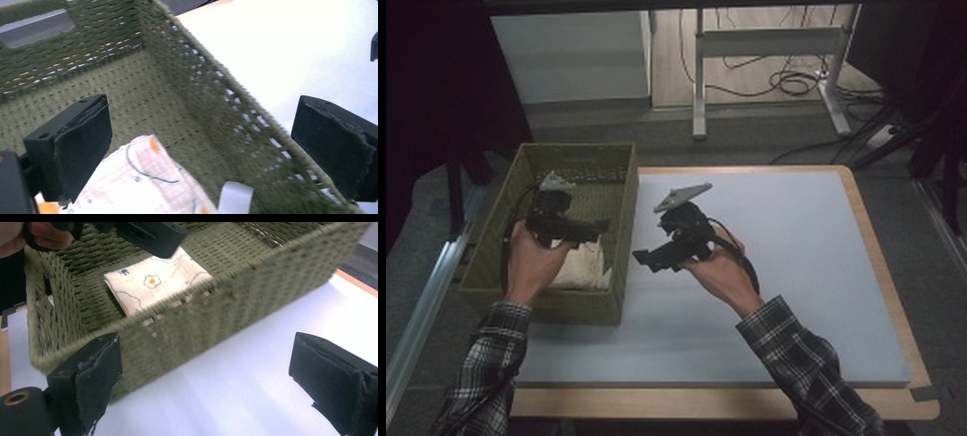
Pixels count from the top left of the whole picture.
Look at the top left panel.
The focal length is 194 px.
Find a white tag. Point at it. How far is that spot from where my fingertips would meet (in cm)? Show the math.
Where the fingertips would meet: pixel (206, 110), depth ≈ 11.2 cm
White tag: pixel (234, 198), depth ≈ 19.9 cm
Forward = object depth - fingertip depth = 19.9 - 11.2 = 8.7 cm
Right of the fingertips ≈ 3.7 cm
Down from the fingertips ≈ 9.2 cm
Straight-line distance = √(forward² + right² + down²) = √(8.7² + 3.7² + 9.2²) = 13.2 cm
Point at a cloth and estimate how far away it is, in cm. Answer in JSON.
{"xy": [137, 183], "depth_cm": 19.7}
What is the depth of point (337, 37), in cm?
35.3
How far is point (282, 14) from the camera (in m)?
0.388
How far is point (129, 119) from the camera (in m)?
0.260
